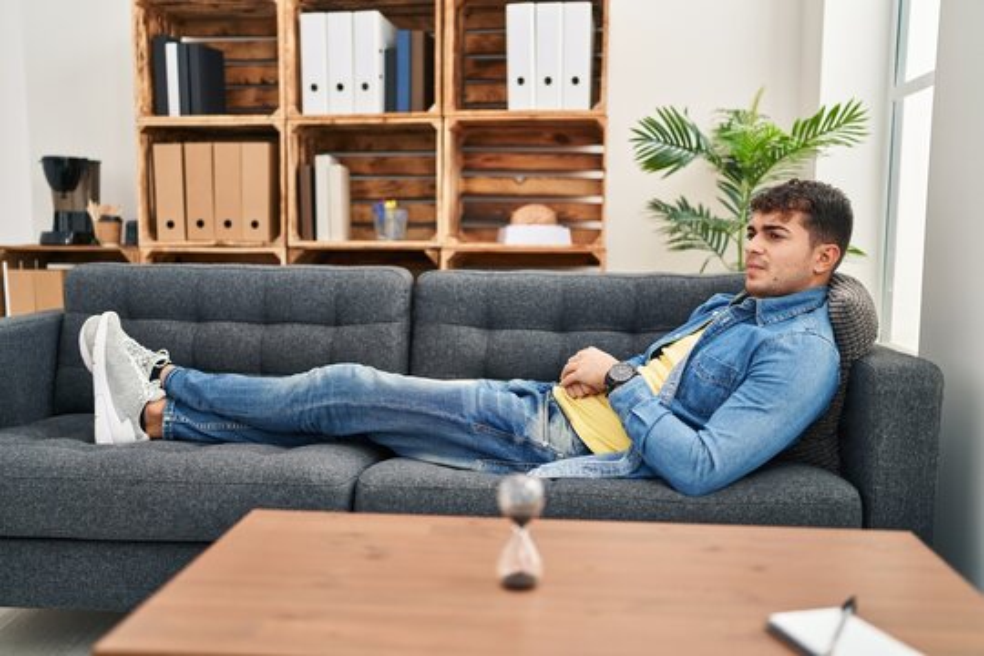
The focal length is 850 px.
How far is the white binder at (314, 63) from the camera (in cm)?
306.2
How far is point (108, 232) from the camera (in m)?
3.27
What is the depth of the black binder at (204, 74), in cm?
318.6
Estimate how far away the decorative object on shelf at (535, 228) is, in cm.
311.9
